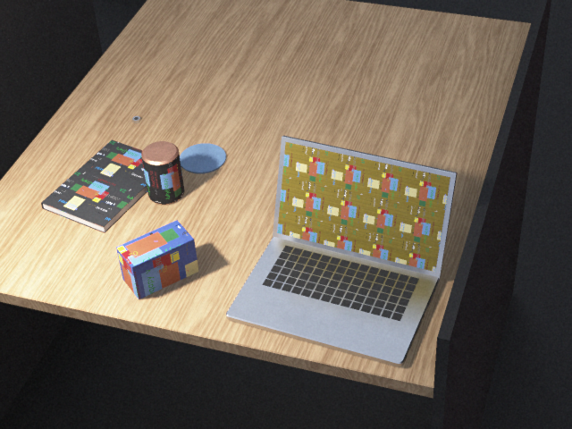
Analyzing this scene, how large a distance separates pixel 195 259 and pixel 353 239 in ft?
0.97

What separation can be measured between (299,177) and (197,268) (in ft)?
0.84

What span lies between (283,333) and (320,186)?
29.0 cm

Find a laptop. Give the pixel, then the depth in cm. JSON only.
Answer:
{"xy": [349, 251], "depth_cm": 199.8}

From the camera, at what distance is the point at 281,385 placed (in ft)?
9.73

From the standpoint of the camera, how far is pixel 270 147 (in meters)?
2.28

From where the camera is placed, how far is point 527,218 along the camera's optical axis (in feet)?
11.26

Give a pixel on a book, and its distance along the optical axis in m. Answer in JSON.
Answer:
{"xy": [101, 188], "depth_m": 2.177}

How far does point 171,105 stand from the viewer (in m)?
2.41

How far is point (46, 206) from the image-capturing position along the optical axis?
215.2 cm

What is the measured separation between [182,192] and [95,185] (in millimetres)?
183

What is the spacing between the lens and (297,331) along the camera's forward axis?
1.86 metres

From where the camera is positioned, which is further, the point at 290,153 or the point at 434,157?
the point at 434,157

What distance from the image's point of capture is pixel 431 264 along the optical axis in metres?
1.94

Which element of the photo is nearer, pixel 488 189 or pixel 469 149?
pixel 488 189

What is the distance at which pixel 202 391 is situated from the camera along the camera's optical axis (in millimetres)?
2963

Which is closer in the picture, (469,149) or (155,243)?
(155,243)

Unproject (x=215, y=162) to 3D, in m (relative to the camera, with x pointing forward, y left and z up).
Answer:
(2.244, 0.147, 0.110)

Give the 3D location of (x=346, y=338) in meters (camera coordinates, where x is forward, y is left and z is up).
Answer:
(1.846, -0.104, -0.214)
